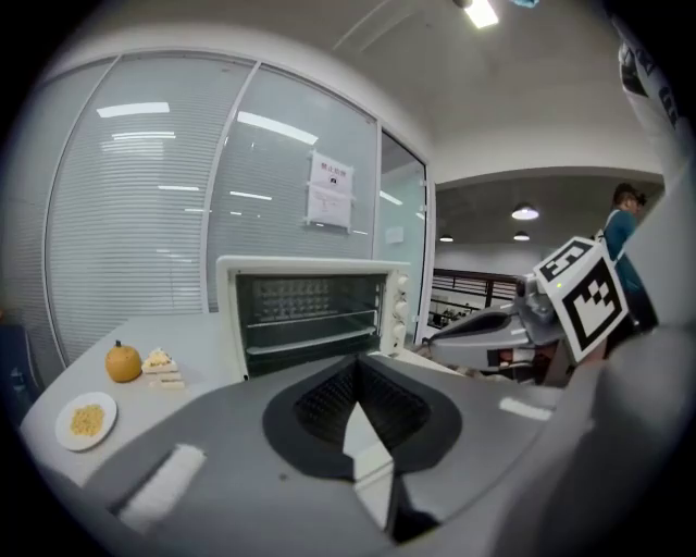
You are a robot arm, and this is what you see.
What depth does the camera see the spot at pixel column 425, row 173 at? 170 centimetres
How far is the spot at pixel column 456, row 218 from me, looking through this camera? 450 centimetres
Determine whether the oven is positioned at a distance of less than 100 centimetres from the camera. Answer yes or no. yes
